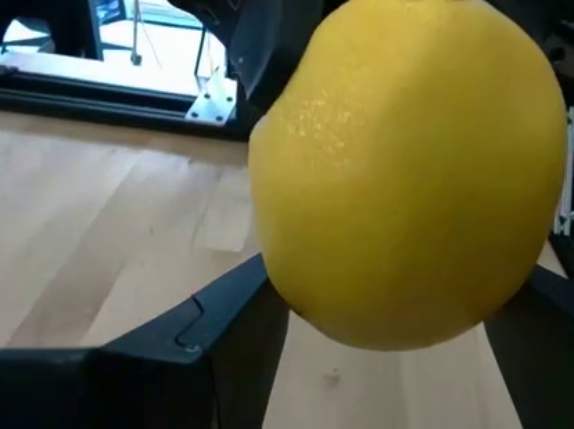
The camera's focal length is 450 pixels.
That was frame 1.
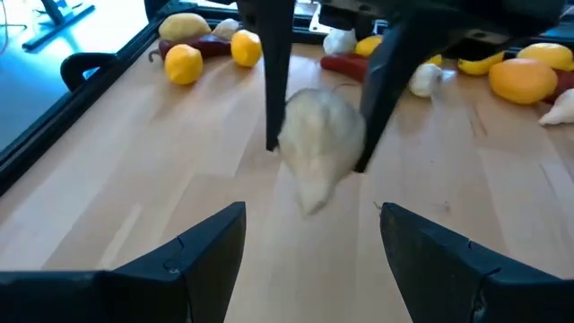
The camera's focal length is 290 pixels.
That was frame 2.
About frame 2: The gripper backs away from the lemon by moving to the right.
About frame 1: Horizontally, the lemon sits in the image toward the right.
